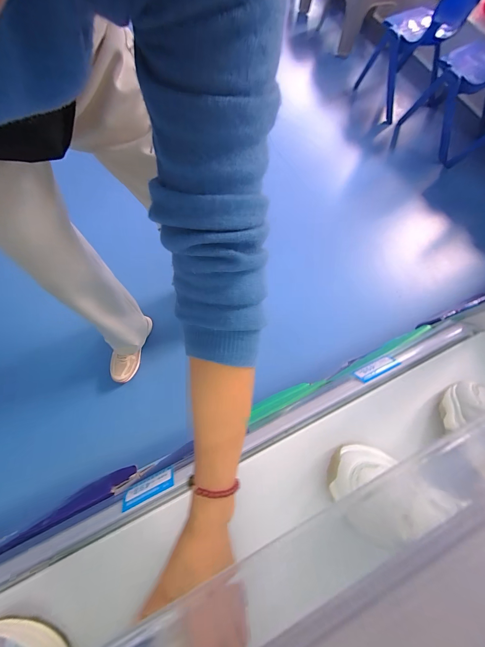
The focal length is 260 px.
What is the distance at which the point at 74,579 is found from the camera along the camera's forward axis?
341 millimetres

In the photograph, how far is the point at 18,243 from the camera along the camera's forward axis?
477 mm

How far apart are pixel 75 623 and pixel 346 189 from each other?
1835mm

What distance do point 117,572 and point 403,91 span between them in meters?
2.203

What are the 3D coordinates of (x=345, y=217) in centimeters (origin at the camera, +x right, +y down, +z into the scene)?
(58.7, -60.5, 148.9)

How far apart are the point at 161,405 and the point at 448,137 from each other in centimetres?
188.7

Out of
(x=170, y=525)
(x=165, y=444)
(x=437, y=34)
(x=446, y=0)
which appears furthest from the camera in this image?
(x=437, y=34)

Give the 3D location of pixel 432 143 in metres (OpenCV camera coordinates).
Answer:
(1.016, -0.961, 1.398)

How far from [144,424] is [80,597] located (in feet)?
2.121

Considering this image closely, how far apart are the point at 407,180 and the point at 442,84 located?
39.8cm

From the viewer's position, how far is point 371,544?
1.422 feet

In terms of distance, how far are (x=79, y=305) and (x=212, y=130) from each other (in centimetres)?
60.8

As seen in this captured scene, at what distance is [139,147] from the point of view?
0.453 metres

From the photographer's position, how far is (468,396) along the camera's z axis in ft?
1.186

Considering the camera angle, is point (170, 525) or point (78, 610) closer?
point (78, 610)

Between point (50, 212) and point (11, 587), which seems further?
point (50, 212)

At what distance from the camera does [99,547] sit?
0.374m

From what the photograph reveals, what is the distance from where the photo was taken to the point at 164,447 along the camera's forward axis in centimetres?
93.8

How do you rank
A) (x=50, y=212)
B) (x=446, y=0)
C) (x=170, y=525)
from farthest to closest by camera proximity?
(x=446, y=0) → (x=50, y=212) → (x=170, y=525)

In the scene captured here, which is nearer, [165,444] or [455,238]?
[165,444]

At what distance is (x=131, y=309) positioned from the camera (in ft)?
2.849

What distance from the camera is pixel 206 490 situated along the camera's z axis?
0.252m

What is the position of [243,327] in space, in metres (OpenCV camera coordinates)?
(0.001, 0.003, 0.212)
